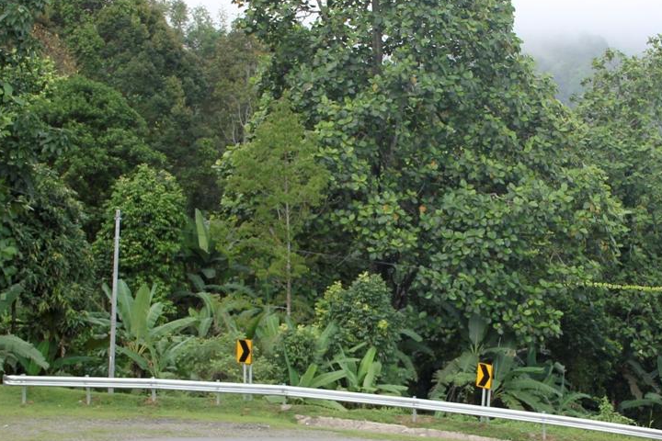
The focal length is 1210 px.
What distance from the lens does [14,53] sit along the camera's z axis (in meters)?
26.1

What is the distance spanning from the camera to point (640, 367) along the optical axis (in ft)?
138

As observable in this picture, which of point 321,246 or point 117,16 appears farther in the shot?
point 117,16

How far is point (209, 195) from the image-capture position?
165 feet

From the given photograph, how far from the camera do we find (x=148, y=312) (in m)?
34.1

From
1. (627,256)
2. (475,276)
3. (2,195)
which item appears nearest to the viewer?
(2,195)

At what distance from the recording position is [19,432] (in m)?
25.2

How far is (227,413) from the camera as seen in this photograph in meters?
30.1

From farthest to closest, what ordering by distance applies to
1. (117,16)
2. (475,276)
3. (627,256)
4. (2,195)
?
(117,16) → (627,256) → (475,276) → (2,195)

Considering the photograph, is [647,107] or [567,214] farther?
[647,107]

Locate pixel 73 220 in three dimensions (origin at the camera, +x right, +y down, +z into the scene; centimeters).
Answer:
(-644, 2, 3090)

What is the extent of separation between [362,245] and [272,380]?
5211 millimetres

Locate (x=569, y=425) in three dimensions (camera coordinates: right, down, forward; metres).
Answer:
(6.24, 5.37, 30.98)

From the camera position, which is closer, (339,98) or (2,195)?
(2,195)

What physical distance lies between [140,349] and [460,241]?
9453mm

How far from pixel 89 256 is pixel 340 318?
7132mm

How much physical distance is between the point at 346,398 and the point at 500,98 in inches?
411

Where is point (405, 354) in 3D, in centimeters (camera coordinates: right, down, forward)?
(231, 412, 3697)

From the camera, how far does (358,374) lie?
33.2m

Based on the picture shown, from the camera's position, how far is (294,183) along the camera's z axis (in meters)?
33.7

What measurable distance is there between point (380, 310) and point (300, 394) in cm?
440

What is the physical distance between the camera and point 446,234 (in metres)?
33.3

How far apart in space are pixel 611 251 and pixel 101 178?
19.8 metres
